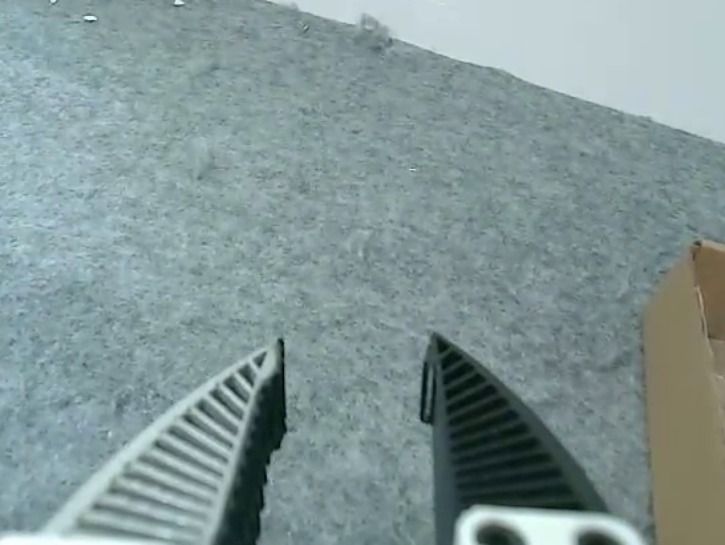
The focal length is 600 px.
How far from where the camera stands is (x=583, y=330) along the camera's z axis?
0.963 feet

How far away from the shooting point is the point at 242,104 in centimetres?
39.0

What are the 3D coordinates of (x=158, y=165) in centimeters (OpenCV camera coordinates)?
(-11.7, -6.1, 34.0)

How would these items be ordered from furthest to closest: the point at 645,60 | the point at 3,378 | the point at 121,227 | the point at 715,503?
the point at 645,60 > the point at 121,227 > the point at 3,378 > the point at 715,503

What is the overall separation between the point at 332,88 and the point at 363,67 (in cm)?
3.9

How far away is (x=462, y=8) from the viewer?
43.9 cm

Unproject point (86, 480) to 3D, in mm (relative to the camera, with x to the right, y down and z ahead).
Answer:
(-100, 76, 218)

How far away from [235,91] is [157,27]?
102 mm

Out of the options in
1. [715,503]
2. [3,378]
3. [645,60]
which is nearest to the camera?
[715,503]

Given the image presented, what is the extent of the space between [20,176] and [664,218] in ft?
1.206

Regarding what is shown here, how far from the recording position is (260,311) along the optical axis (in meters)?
0.278

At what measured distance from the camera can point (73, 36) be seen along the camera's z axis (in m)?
0.423

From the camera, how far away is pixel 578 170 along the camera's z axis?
0.383m

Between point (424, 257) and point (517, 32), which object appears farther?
point (517, 32)

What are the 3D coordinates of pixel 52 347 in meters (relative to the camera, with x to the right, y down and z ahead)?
(-0.131, 0.032, 0.253)

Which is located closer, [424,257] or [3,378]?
[3,378]

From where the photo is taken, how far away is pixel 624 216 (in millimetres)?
358

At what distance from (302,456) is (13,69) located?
329mm

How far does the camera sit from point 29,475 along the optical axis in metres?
0.217

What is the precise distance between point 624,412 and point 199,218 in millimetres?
225

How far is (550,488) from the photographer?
3.41 inches

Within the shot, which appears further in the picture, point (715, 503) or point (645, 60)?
point (645, 60)

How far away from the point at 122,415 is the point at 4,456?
42mm
